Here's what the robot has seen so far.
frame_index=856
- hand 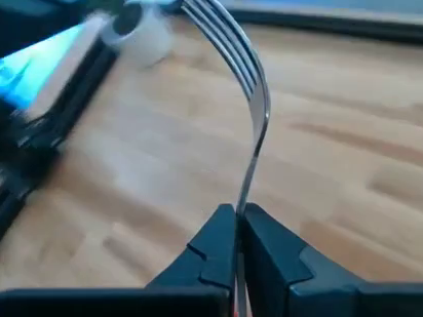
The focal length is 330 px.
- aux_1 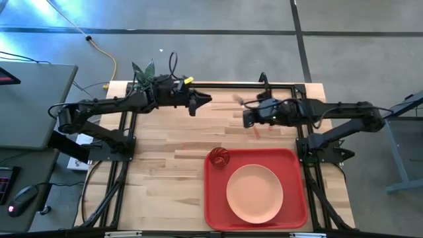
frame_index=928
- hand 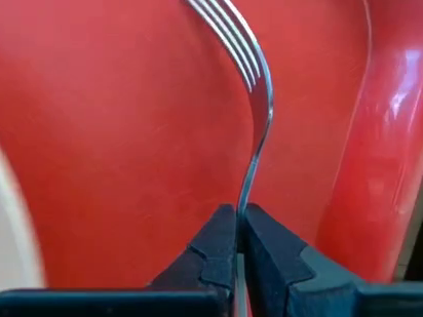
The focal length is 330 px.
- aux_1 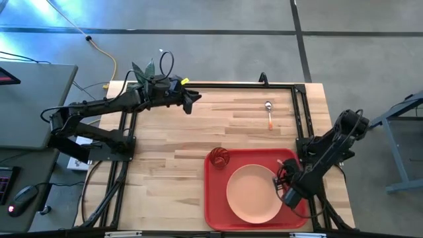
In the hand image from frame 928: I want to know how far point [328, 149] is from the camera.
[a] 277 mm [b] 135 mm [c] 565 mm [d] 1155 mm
b
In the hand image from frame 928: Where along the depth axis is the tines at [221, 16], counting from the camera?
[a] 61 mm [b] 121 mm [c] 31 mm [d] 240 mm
b
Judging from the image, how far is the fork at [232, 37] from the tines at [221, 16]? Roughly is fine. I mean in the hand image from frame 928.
8 mm
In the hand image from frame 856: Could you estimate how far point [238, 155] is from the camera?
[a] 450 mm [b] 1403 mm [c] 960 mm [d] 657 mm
a
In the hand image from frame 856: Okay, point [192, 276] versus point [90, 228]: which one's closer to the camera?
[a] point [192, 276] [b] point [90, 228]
a
